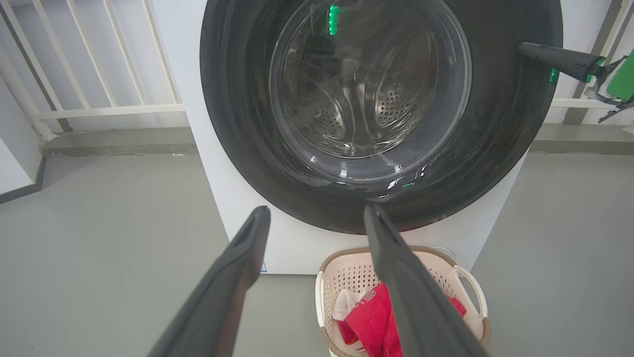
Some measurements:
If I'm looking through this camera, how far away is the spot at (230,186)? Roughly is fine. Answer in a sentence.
The estimated depth of the spot at (230,186) from the camera is 0.51m.
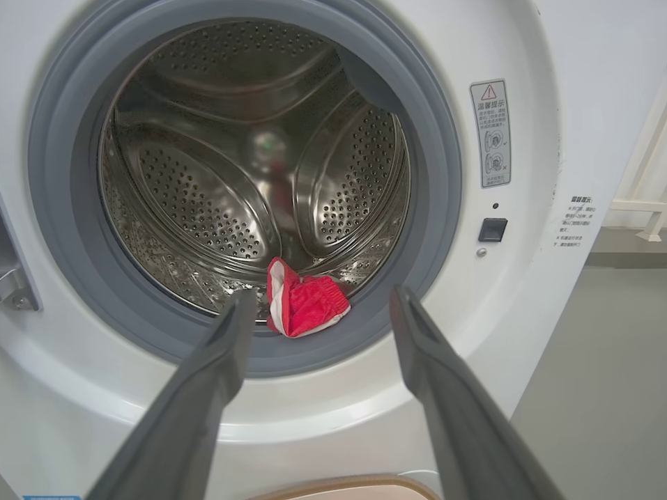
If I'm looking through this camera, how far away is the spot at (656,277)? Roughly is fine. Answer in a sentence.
The estimated depth of the spot at (656,277) from the camera is 1.36m.
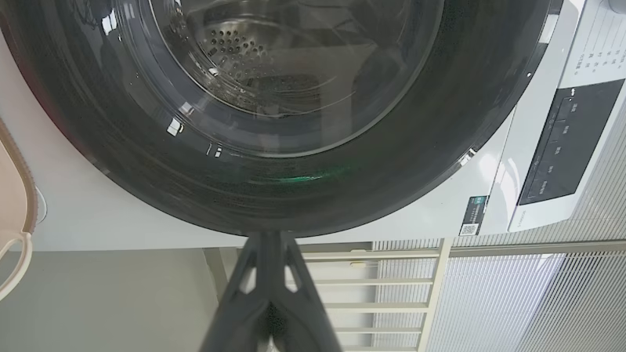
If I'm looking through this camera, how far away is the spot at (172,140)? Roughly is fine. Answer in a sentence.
The estimated depth of the spot at (172,140) from the camera is 0.45m.
